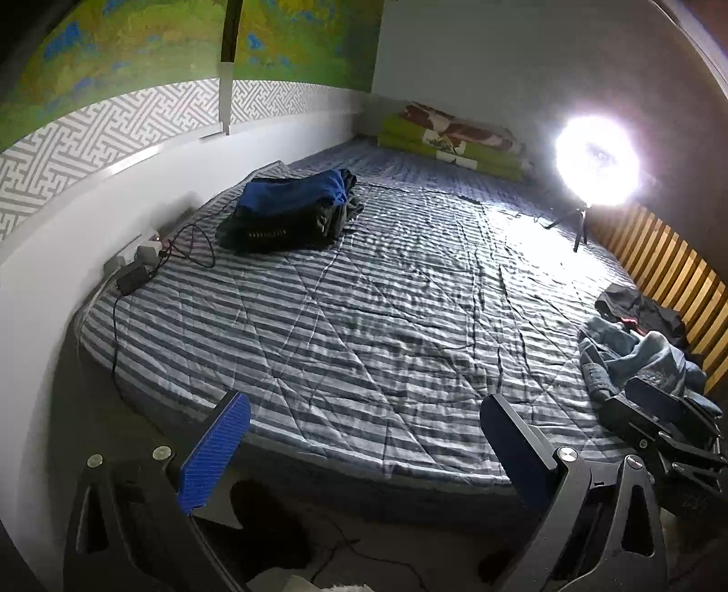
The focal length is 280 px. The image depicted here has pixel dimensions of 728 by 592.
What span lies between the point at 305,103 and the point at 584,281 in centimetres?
119.9

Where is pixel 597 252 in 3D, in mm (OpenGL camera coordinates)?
(913, 226, -806)

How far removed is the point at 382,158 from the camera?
1274mm

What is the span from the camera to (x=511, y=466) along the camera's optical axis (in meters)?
0.083

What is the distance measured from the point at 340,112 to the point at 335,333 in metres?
1.411

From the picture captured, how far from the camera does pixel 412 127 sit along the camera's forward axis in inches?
53.94

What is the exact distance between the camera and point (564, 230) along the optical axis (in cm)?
89.3

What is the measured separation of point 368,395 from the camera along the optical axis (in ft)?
1.150

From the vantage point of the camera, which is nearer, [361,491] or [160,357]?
[361,491]

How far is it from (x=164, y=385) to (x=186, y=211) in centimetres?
52.7

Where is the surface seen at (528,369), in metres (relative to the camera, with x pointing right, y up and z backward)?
(0.267, -0.098, -0.397)

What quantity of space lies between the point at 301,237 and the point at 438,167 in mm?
1063

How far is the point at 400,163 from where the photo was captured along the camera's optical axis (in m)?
1.239

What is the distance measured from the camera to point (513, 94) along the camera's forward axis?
1.282 meters

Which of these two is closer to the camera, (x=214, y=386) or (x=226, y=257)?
(x=214, y=386)

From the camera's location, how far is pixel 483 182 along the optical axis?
1191 mm

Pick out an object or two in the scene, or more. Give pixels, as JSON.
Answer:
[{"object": "jacket", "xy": [637, 360]}, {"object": "wooden slatted panel", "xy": [674, 269]}]

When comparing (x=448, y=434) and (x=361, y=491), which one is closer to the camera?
(x=361, y=491)
